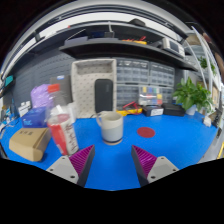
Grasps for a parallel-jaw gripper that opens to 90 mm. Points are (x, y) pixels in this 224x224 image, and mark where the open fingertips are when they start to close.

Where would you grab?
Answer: [[99, 122], [123, 122]]

